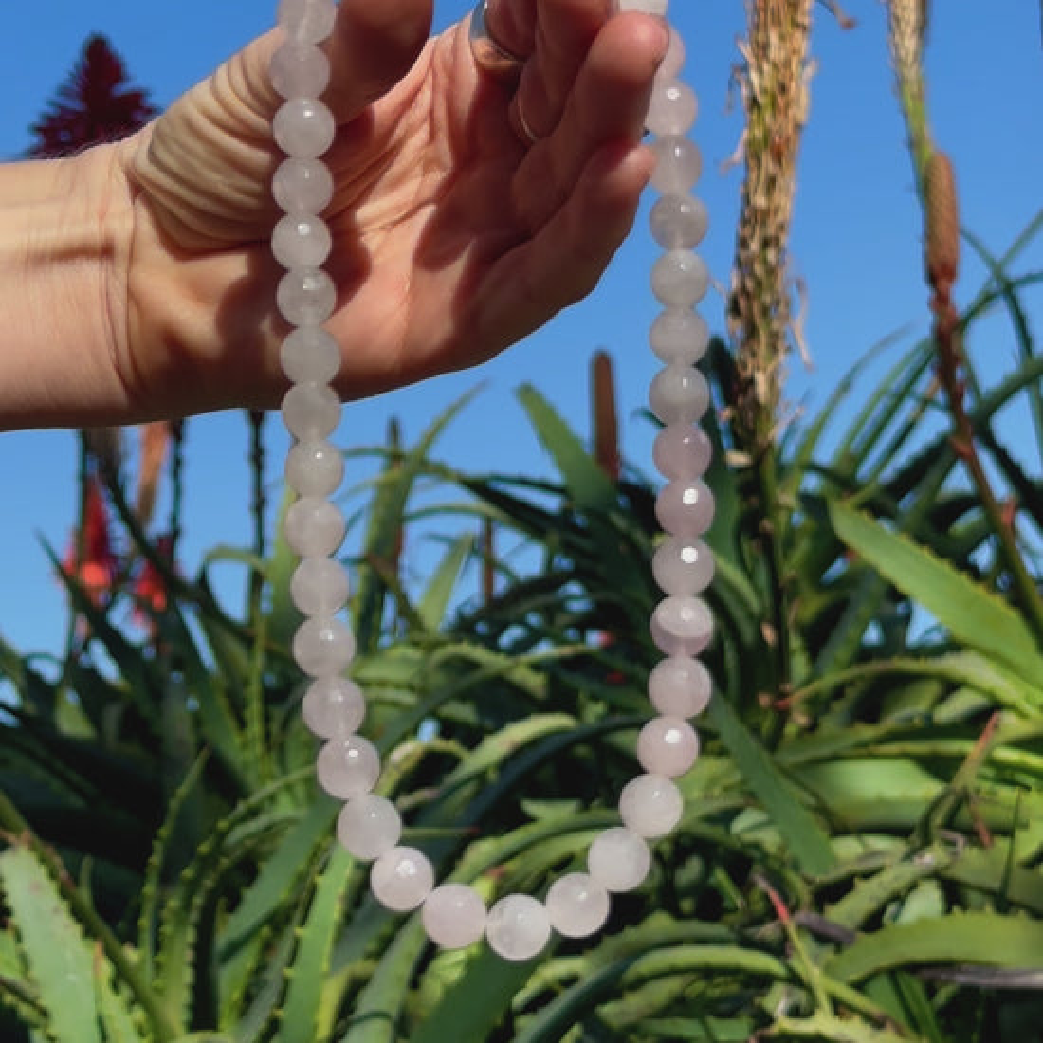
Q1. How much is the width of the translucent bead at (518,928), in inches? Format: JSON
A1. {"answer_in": 0.5}

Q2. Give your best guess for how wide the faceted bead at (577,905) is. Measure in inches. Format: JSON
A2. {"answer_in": 0.5}

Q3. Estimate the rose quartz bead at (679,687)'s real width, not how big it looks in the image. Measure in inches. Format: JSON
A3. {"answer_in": 0.5}

